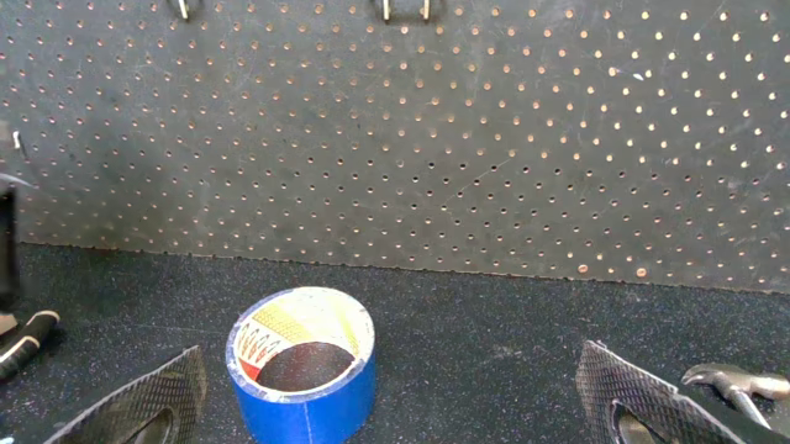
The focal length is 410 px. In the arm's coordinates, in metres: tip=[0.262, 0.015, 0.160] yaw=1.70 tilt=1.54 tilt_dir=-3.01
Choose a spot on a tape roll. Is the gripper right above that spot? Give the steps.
Tape roll: at (300, 357)
Where the gripper would land: below the picture
Offset right in the picture ≈ -0.067 m
Offset up in the picture ≈ 0.134 m
Picture right, in the arm's axes = (cos(yaw), sin(yaw)) = (cos(1.70), sin(1.70)) = (-0.129, 0.992)
Picture up, in the arm's axes = (-sin(yaw), cos(yaw)) = (-0.992, -0.129)
Move = offset right * picture right + offset up * picture up = -0.067 * (-0.129, 0.992) + 0.134 * (-0.992, -0.129) = (-0.124, -0.084) m
Target = tip + move = (0.262, 0.015) + (-0.124, -0.084) = (0.138, -0.069) m
Distance to move = sqrt((-0.124)^2 + (-0.084)^2) = 0.150 m
Lined up (within 0.02 m)? 0.150 >= 0.02, so no
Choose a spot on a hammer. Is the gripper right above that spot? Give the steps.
Hammer: at (733, 381)
Where the gripper would land: below the picture
Offset right in the picture ≈ 0.220 m
Offset up in the picture ≈ 0.107 m
Picture right, in the arm's axes = (cos(yaw), sin(yaw)) = (cos(1.70), sin(1.70)) = (-0.129, 0.992)
Picture up, in the arm's axes = (-sin(yaw), cos(yaw)) = (-0.992, -0.129)
Move = offset right * picture right + offset up * picture up = 0.220 * (-0.129, 0.992) + 0.107 * (-0.992, -0.129) = (-0.135, 0.204) m
Target = tip + move = (0.262, 0.015) + (-0.135, 0.204) = (0.127, 0.219) m
Distance to move = sqrt((-0.135)^2 + 0.204^2) = 0.245 m
Lined up (within 0.02 m)? 0.245 >= 0.02, so no
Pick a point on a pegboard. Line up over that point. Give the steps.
Pegboard: at (520, 137)
Where the gripper would land: below the picture
Offset right in the picture ≈ 0.097 m
Offset up in the picture ≈ 0.242 m
Picture right, in the arm's axes = (cos(yaw), sin(yaw)) = (cos(1.70), sin(1.70)) = (-0.129, 0.992)
Picture up, in the arm's axes = (-sin(yaw), cos(yaw)) = (-0.992, -0.129)
Move = offset right * picture right + offset up * picture up = 0.097 * (-0.129, 0.992) + 0.242 * (-0.992, -0.129) = (-0.253, 0.065) m
Target = tip + move = (0.262, 0.015) + (-0.253, 0.065) = (0.009, 0.080) m
Distance to move = sqrt((-0.253)^2 + 0.065^2) = 0.261 m
Lined up to begin with (within 0.02 m)? 0.261 >= 0.02, so no
